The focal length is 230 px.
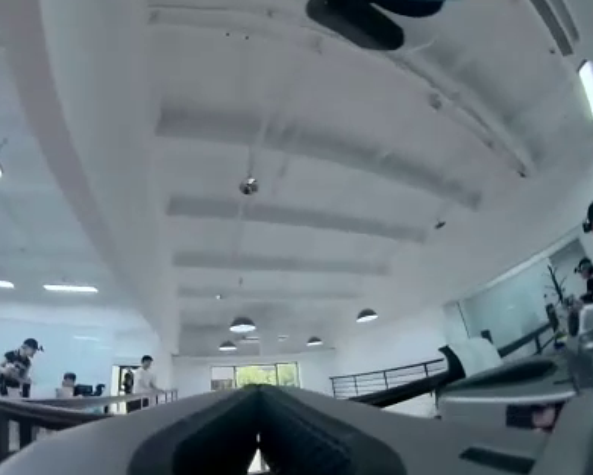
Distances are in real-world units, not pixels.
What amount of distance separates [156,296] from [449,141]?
506.1 cm

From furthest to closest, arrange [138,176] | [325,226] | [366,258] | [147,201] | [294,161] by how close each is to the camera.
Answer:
[366,258]
[325,226]
[294,161]
[147,201]
[138,176]

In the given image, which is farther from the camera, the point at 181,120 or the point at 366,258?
the point at 366,258

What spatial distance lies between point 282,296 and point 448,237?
4390mm

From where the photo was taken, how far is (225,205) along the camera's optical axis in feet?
11.95

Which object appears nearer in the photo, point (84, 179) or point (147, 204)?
point (84, 179)

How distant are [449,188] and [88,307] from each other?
770.7 cm

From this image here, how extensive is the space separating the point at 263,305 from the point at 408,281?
13.508ft

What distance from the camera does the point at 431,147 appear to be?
3.12m

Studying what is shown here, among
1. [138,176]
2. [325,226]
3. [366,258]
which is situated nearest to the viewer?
[138,176]

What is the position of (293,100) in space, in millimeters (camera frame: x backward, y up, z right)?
(-2369, 1487, 7)

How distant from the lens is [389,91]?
7.694 feet

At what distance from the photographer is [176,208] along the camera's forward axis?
10.984 ft

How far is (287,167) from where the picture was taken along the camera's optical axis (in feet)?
10.51

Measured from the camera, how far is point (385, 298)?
6.21 m

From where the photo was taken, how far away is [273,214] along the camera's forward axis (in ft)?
12.95

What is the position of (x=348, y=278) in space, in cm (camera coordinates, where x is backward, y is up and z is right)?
(-612.7, -108.1, 140.5)

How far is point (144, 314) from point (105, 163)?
8.395 feet

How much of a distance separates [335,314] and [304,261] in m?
3.12

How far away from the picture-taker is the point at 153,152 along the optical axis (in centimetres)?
250.5

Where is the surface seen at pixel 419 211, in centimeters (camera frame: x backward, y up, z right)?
(-447.4, 55.0, 245.3)

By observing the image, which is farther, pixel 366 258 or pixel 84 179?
pixel 366 258

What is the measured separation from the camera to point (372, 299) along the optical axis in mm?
6547
